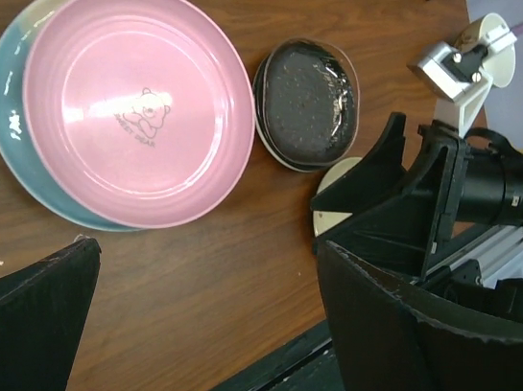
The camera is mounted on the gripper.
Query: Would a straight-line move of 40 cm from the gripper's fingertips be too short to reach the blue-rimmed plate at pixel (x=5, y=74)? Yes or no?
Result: No
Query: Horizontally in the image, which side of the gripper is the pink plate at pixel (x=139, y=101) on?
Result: Left
